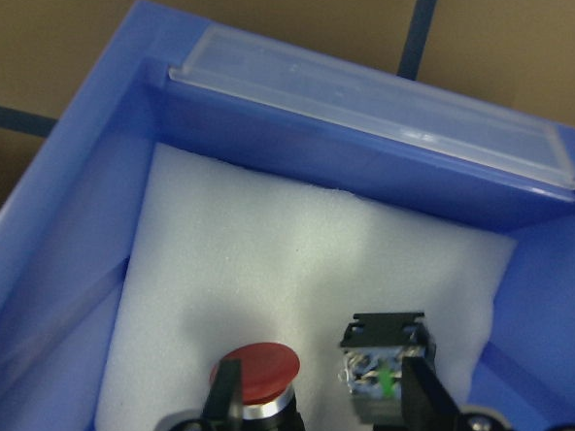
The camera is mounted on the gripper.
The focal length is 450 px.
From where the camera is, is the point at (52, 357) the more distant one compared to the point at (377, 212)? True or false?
false
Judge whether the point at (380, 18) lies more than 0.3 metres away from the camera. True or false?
false
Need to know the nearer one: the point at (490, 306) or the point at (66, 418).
the point at (66, 418)
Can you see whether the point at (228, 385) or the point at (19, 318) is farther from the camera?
the point at (228, 385)
